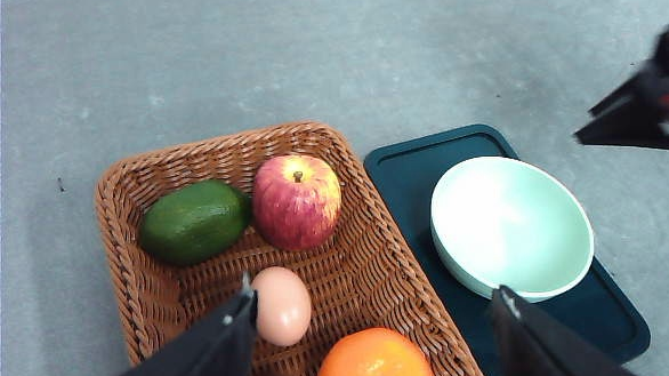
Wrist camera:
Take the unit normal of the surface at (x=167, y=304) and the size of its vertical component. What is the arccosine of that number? 63°
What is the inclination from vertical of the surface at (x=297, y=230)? 12°
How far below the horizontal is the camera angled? 52°
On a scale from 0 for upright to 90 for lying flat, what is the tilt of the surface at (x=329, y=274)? 88°
